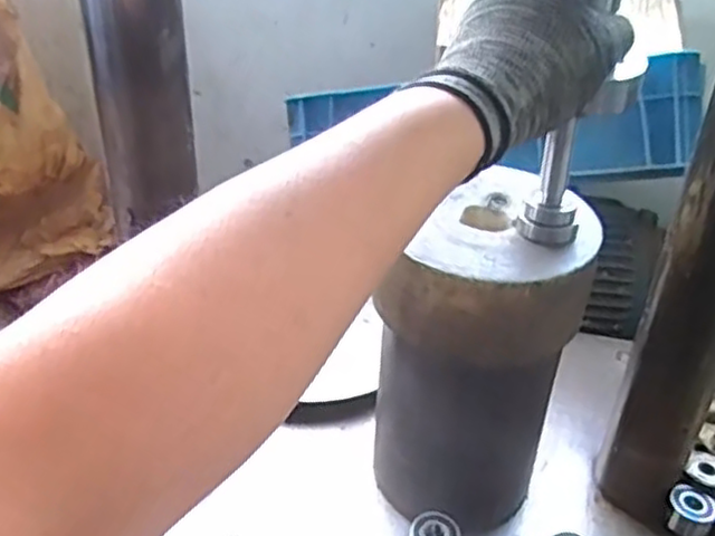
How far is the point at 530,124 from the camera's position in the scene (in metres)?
0.38

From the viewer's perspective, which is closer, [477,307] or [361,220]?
[361,220]

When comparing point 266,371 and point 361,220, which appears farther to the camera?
point 361,220

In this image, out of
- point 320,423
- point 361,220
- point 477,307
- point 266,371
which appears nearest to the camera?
point 266,371

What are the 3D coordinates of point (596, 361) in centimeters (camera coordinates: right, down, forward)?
(24.1, 9.4, 79.3)

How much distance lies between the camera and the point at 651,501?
2.072ft

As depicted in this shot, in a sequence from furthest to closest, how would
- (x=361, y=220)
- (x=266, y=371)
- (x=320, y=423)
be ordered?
(x=320, y=423), (x=361, y=220), (x=266, y=371)

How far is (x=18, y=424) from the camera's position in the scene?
0.22m

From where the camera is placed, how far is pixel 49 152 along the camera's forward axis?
1.13 metres

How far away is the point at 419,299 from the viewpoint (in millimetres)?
491

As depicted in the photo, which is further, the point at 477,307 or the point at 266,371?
the point at 477,307

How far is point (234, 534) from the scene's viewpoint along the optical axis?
2.013ft

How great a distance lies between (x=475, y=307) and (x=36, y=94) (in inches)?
34.37

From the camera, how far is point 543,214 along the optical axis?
497 millimetres

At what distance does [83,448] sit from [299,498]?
455mm

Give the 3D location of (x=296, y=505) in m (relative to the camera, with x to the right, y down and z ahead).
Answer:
(-0.051, 0.198, 0.650)

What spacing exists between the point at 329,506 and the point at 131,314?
1.502 ft

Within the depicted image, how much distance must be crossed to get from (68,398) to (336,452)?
19.04 inches

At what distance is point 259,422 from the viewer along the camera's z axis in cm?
27.8

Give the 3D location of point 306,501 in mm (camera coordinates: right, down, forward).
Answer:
(-43, 196, 654)

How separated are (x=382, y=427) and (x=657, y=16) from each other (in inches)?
21.44

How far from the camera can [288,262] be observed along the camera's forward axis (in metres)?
0.28

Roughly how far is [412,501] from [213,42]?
79.3 centimetres
